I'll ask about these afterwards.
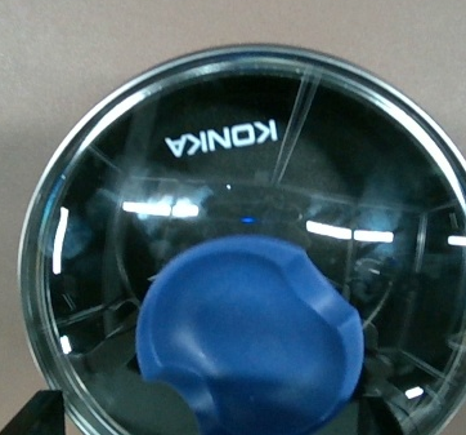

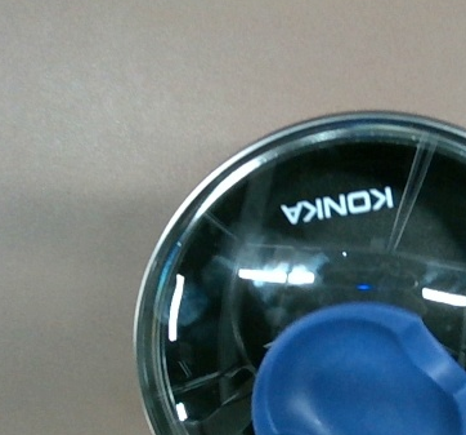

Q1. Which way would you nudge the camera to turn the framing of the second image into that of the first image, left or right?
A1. right

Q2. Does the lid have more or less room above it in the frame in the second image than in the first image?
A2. more

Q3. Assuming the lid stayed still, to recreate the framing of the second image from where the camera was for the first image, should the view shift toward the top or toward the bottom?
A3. toward the top

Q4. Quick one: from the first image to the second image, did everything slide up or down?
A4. down

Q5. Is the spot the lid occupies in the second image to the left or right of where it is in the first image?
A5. right

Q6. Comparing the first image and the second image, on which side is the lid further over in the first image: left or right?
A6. left

